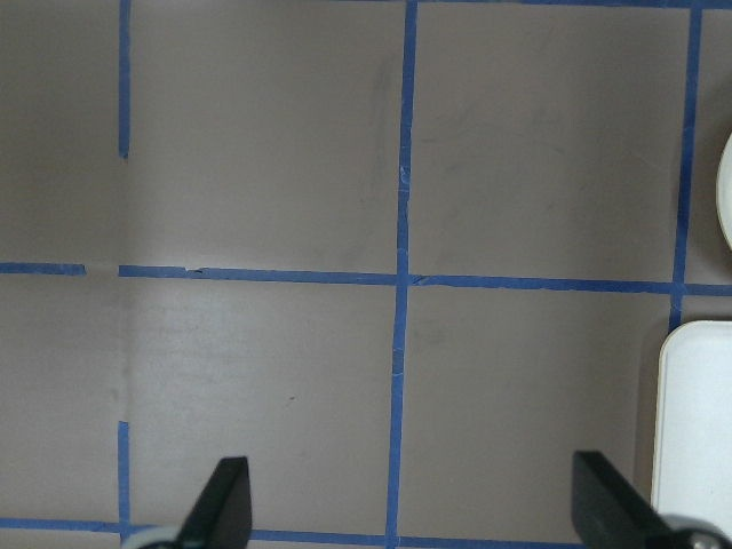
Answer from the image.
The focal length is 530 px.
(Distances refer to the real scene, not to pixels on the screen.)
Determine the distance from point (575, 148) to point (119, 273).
40.8 cm
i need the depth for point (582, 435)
46.9 cm
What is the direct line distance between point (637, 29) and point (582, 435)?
34.8 cm
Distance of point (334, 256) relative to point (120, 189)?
19.4 cm
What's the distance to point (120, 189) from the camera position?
46.1 cm
